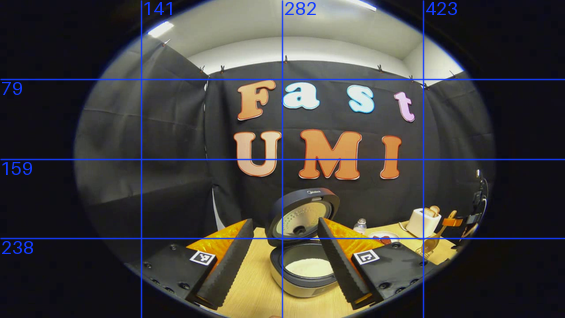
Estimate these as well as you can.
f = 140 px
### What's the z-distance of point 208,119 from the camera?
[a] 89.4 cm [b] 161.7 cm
[a] 89.4 cm

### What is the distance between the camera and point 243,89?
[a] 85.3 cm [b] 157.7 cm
[a] 85.3 cm

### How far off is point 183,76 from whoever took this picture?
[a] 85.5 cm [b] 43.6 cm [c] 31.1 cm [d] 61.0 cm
[d] 61.0 cm

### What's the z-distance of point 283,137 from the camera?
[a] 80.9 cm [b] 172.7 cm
[a] 80.9 cm

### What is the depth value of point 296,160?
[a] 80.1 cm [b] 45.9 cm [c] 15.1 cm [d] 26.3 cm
[a] 80.1 cm

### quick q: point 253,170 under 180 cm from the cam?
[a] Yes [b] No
[a] Yes

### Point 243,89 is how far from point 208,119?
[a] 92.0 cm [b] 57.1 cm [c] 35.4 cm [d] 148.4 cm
[c] 35.4 cm

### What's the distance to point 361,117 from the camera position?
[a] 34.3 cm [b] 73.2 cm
[b] 73.2 cm

